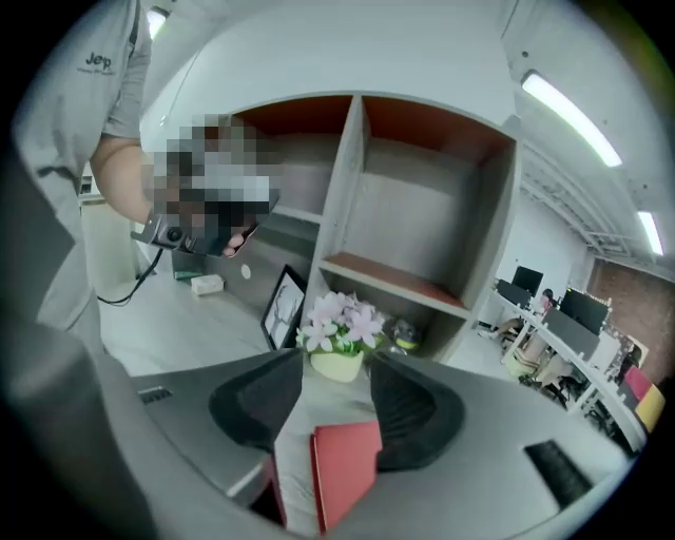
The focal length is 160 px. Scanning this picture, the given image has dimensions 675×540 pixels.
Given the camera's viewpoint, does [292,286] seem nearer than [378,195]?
No

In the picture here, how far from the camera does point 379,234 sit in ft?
1.079

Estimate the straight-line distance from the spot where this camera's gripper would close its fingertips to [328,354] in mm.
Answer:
247

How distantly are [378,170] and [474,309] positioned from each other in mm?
313

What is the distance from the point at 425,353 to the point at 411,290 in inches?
6.36

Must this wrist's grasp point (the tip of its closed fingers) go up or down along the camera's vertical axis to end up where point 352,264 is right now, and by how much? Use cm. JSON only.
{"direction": "up", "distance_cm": 5.8}

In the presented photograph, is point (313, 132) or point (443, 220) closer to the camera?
point (443, 220)

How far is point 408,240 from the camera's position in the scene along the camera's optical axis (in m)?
0.311

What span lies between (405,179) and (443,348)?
1.067 feet

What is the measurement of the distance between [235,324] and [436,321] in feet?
1.678

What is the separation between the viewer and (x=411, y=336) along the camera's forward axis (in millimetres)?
291

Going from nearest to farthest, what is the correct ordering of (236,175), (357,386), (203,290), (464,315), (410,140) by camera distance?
1. (236,175)
2. (464,315)
3. (410,140)
4. (357,386)
5. (203,290)

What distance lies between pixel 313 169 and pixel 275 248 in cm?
22.8

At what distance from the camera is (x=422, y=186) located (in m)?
0.281

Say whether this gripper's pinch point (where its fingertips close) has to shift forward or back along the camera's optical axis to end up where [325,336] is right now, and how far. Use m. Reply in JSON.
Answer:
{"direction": "forward", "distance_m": 0.170}

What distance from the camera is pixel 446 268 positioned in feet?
0.961

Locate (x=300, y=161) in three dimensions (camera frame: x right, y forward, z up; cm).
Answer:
(-9.4, 35.3, 26.7)

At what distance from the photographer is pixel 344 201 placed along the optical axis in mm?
266

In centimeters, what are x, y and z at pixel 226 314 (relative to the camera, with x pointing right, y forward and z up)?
(-34.3, 42.2, -14.7)

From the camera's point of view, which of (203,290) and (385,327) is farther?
(203,290)

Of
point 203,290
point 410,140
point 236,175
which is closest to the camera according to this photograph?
point 236,175

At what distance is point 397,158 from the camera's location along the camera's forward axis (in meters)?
0.285

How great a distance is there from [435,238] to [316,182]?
0.959 feet

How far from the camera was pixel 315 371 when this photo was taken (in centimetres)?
33.7

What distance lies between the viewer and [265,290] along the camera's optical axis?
46.2cm

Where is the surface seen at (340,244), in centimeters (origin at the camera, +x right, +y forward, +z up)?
(0.6, 32.5, 4.8)

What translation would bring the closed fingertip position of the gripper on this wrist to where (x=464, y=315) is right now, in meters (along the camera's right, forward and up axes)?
(0.190, 0.080, -0.017)
